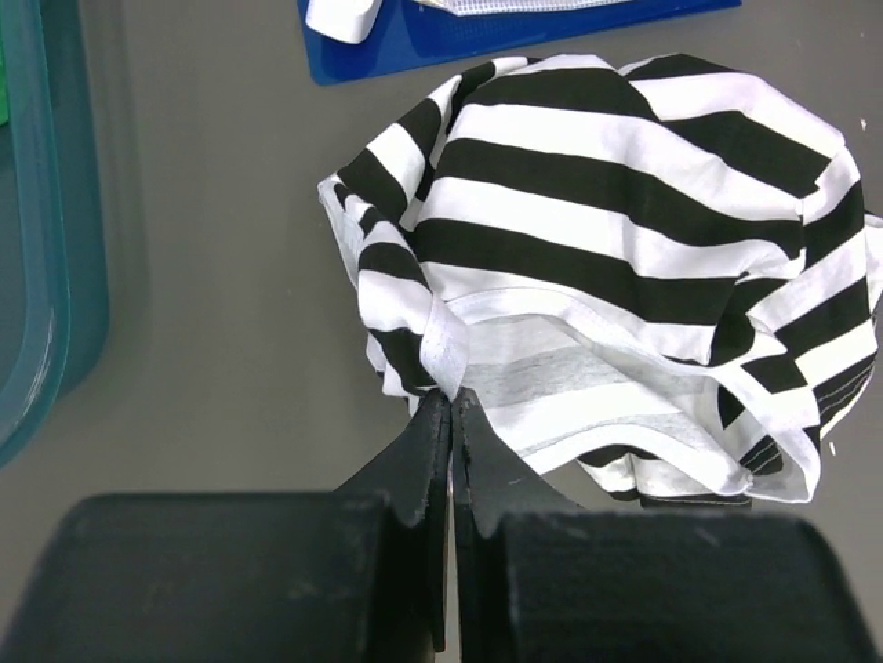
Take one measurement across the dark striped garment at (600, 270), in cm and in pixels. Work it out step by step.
Real size ≈ 20.6 cm
Opposite edges: (600, 60), (600, 485)
Size in pixels = 485 − 60 = 425 px
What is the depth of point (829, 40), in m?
0.306
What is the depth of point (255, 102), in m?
0.300
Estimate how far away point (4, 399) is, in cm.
20.8
